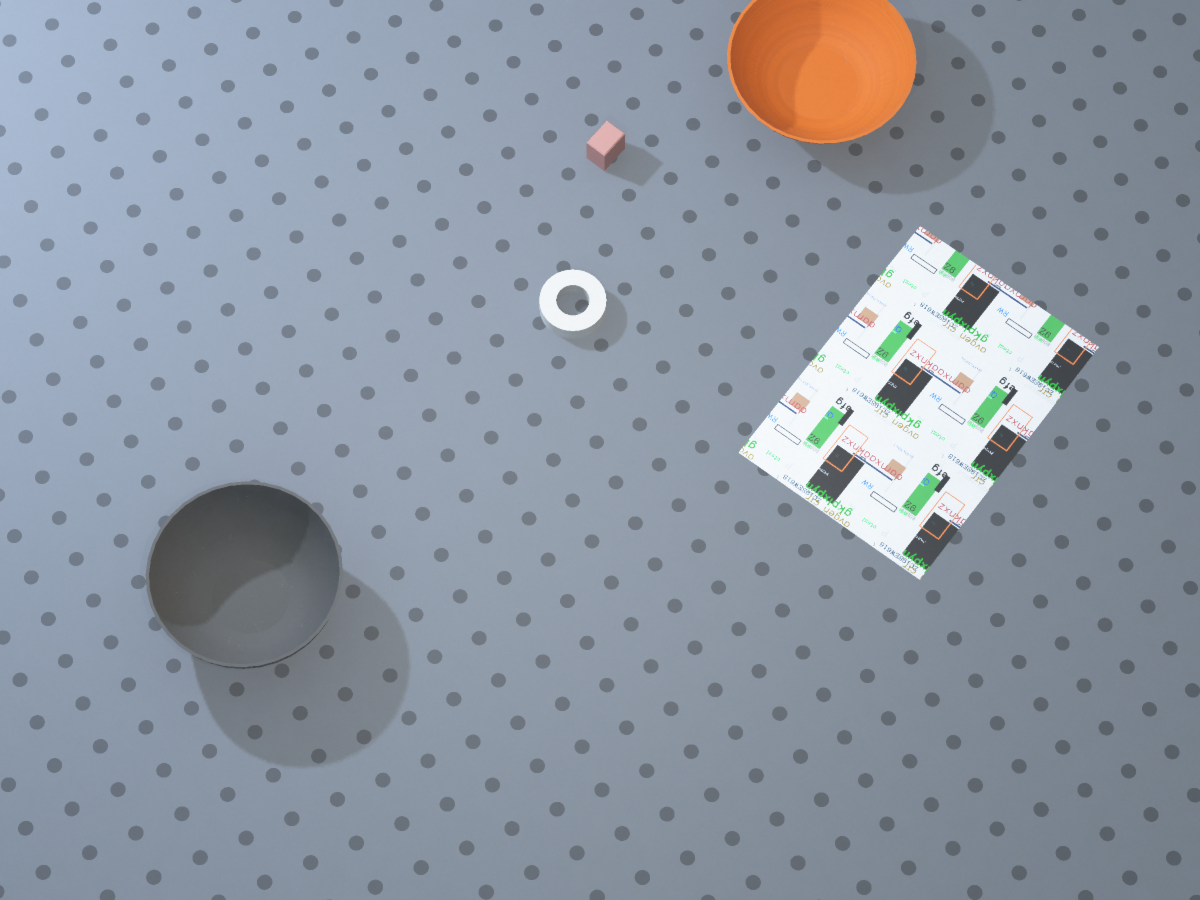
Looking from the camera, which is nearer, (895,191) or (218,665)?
(218,665)

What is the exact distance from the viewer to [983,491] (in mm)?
3245

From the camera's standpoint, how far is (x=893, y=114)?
3326mm

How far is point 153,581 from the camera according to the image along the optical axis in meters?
3.146

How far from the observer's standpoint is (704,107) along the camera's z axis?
339.0 cm

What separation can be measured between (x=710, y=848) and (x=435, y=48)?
855 mm

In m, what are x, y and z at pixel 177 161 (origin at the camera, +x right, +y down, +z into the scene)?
(-0.413, -0.282, 3.364)

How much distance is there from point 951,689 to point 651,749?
0.283 m

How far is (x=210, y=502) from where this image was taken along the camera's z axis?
3.179 meters

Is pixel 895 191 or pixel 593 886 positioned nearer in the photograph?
pixel 593 886

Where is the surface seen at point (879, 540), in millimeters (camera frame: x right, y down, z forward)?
(262, 85, 3226)

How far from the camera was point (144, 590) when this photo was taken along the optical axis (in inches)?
126.09

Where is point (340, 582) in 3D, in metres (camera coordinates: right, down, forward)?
(-0.236, 0.121, 3.134)

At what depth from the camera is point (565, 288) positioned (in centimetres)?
330.2

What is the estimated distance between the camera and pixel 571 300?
10.871 ft

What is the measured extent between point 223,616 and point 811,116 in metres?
0.761

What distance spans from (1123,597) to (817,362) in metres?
0.366

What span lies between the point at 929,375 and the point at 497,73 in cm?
52.6

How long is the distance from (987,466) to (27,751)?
932 mm

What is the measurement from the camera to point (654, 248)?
3334 millimetres
